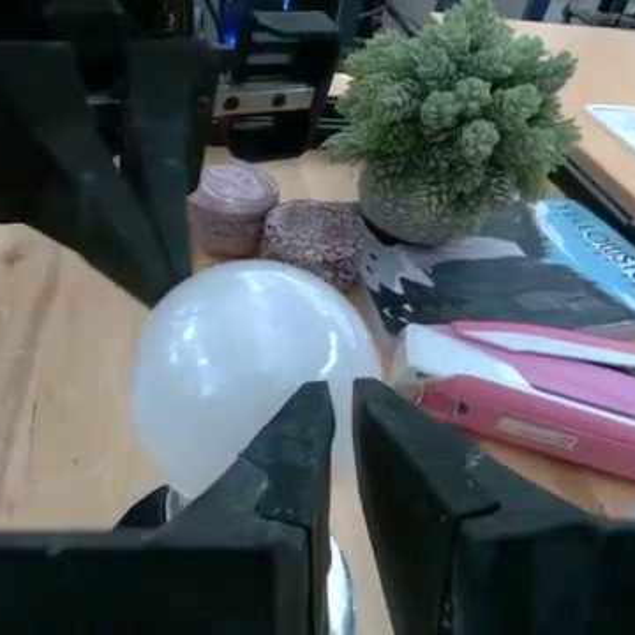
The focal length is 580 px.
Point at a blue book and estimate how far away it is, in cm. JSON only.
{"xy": [551, 272], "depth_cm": 39.2}
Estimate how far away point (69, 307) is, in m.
0.33
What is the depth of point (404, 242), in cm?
40.0
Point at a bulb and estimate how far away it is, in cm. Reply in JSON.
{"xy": [256, 332], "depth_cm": 12.1}
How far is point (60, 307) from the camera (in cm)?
32.9
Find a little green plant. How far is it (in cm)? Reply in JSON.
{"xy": [461, 138], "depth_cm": 30.4}
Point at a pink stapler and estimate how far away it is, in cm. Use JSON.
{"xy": [567, 394], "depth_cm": 28.1}
